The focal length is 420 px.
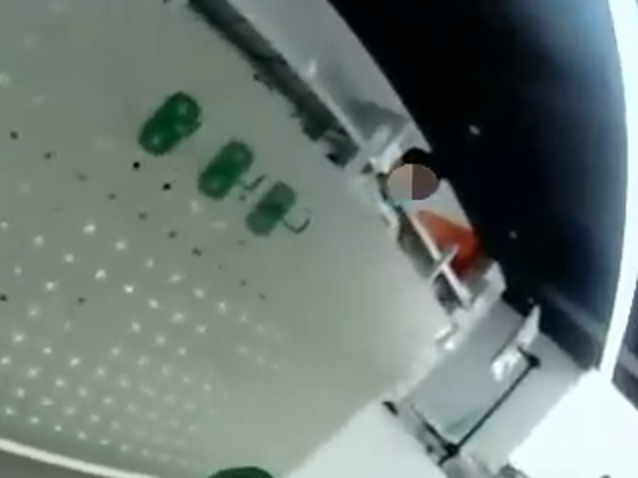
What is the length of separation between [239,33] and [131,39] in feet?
7.778

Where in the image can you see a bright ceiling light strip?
(637, 107)

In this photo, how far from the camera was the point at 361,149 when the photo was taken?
280.2 centimetres

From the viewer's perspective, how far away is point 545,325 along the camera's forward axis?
5.053 metres

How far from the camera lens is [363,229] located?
380 mm

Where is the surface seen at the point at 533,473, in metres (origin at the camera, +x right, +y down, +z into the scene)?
(2.743, 2.592, 4.107)

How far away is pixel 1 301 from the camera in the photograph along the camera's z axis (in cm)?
23.0

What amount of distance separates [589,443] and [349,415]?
5289 mm

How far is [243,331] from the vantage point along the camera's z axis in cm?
36.0

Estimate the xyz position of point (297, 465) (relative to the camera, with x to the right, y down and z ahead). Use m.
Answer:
(-0.022, 0.307, 0.526)

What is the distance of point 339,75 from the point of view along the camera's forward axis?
10.287 ft

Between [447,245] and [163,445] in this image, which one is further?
[447,245]

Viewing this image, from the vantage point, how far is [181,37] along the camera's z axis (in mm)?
230

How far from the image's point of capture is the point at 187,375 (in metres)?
0.349

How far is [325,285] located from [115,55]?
260mm

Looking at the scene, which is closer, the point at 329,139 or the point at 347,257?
the point at 347,257

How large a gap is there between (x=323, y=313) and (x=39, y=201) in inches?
10.64

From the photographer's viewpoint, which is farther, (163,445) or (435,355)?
(435,355)
